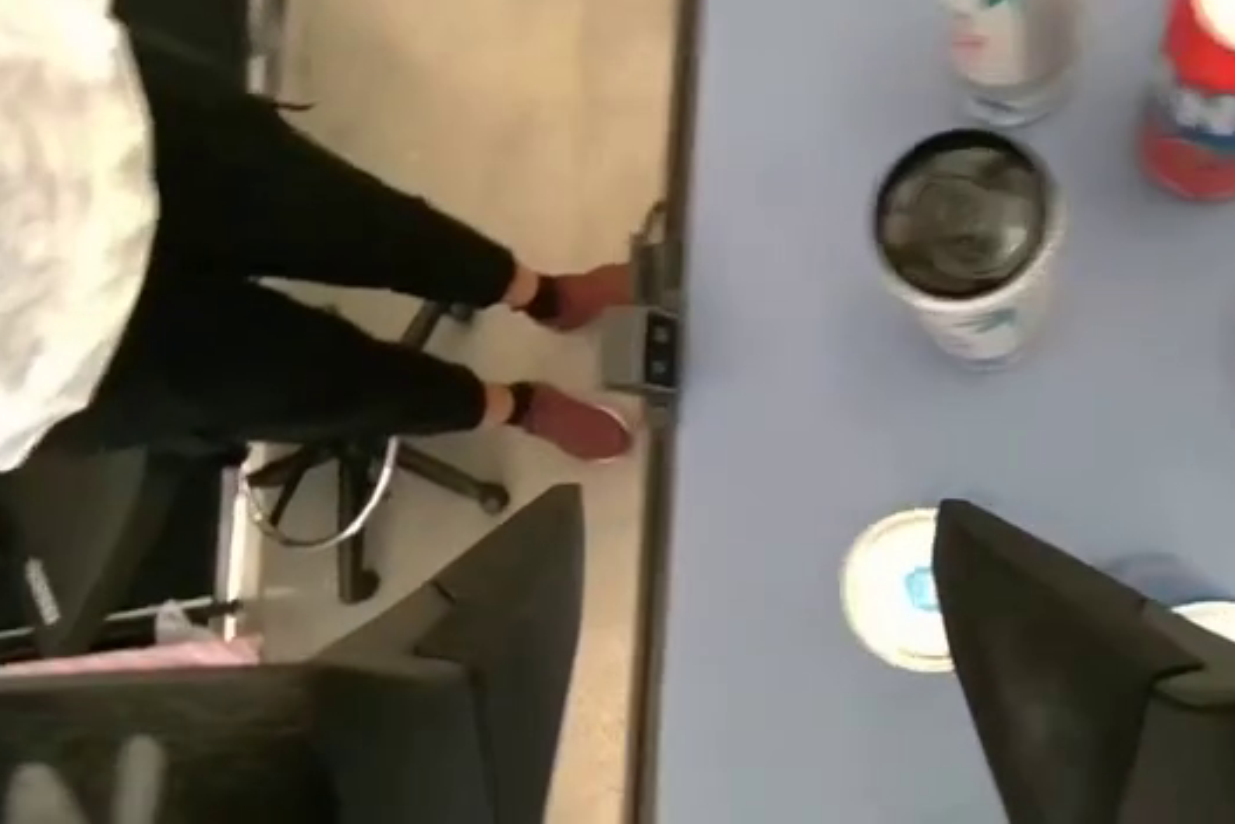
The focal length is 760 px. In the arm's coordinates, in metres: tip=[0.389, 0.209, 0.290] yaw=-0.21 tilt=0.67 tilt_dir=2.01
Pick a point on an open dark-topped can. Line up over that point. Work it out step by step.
Open dark-topped can: at (967, 228)
Where the gripper would land: (980, 533)
Gap right in the image ≈ 0.017 m
Gap up in the image ≈ 0.093 m
Image right, in the arm's axes = (cos(yaw), sin(yaw)) = (cos(-0.21), sin(-0.21)) = (0.978, -0.208)
Image up, in the arm's axes = (-sin(yaw), cos(yaw)) = (0.208, 0.978)
Move = gap right × image right + gap up × image up = 0.017 × (0.978, -0.208) + 0.093 × (0.208, 0.978) = (0.036, 0.087) m
Target = tip + move = (0.389, 0.209) + (0.036, 0.087) = (0.425, 0.296) m
Length of the move = √(0.036² + 0.087²) = 0.094 m
Already lined up (within 0.02 m)? 0.094 ≥ 0.02, so no
